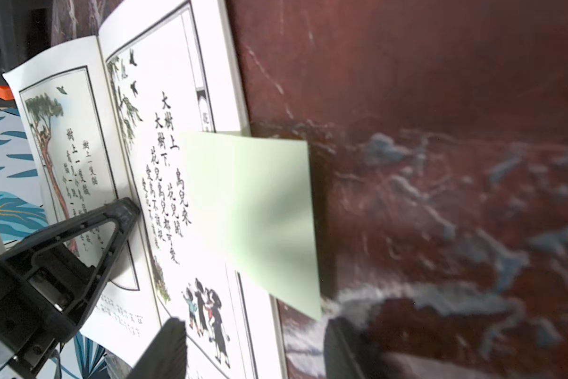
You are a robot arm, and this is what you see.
For the fingertips to be even with the book at 122,146, the arm must advance 13.5 cm.
Along its own axes, the gripper should go toward the pale green sticky note at 245,175 by 0.4 cm to the left and 3.2 cm up.
The distance separating the page at 78,155 from the fingertips is 20.8 cm.
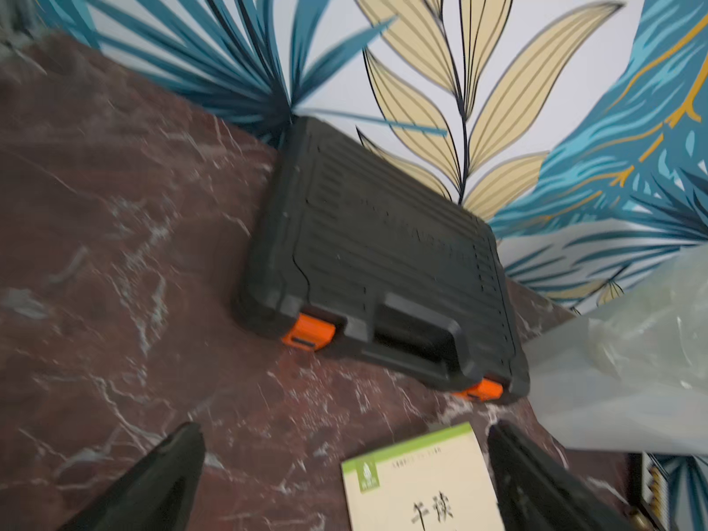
For the fingertips to be even with the book at 418,485, the arm must advance 11.3 cm.
Along its own axes, the gripper should go toward the book at 418,485 by 7.5 cm to the right and 23.8 cm down.
